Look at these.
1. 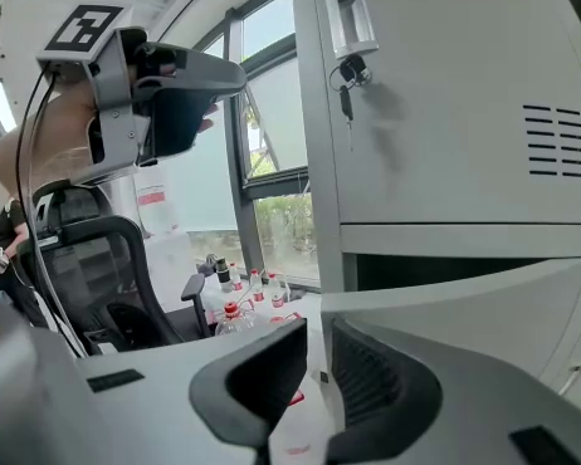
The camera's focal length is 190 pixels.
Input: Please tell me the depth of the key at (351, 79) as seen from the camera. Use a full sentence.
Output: By my estimate, the key at (351, 79) is 13.0 cm from the camera.
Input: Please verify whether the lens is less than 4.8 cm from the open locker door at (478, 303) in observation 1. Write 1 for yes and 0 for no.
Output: 0
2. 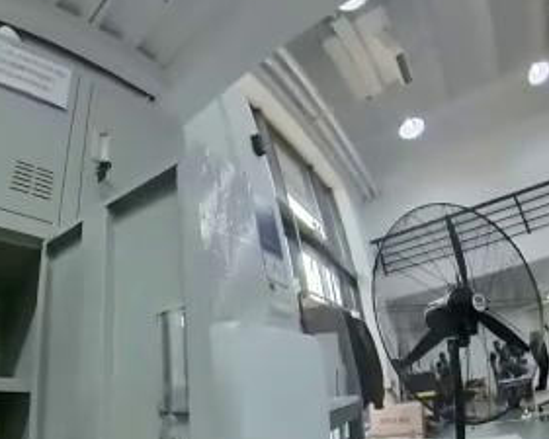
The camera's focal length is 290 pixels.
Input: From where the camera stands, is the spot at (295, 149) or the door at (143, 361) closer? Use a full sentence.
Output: In this photo, of the spot at (295, 149) and the door at (143, 361), the one closer to the camera is the door at (143, 361).
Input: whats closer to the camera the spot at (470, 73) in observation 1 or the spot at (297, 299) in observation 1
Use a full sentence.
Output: Of the spot at (470, 73) in observation 1 and the spot at (297, 299) in observation 1, the shallower in depth is the spot at (470, 73) in observation 1.
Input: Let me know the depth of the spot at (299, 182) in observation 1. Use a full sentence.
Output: From where the picture was taken, the spot at (299, 182) in observation 1 is about 103.8 cm away.
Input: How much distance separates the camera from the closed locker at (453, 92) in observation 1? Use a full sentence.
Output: The distance from the camera to the closed locker at (453, 92) in observation 1 comes out to 9.5 cm.
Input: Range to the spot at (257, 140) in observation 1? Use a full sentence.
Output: The spot at (257, 140) in observation 1 lies at roughly 121.9 cm from the camera.
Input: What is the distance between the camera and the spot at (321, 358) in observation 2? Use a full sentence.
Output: The spot at (321, 358) in observation 2 is at a depth of 92.8 cm.
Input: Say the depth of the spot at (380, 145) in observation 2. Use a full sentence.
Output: The depth of the spot at (380, 145) in observation 2 is 600.5 cm.
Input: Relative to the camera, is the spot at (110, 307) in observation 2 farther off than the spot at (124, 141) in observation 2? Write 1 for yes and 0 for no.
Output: 0
